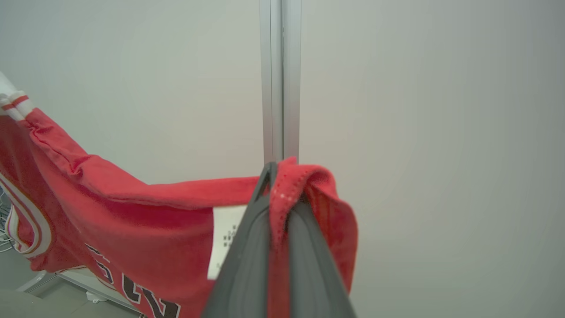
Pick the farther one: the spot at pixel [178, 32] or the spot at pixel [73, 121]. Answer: spot at pixel [73, 121]
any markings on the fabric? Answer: Yes, there's dark lettering with white edges near the bottom, plus white stripes on the left side.
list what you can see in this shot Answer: A red garment with white trim, dark gripper fingers, silver vertical rails, a pale wall or panel, and some cables at the lower left.
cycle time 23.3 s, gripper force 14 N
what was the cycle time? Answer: The cycle time was 23.3 s.
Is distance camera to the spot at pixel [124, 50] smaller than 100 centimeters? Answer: yep
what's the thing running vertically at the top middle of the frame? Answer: It's a pair of silver metal posts or rails against the pale wall.
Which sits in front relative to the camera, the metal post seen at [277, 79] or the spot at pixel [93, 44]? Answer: metal post seen at [277, 79]
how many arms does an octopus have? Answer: Eight arms
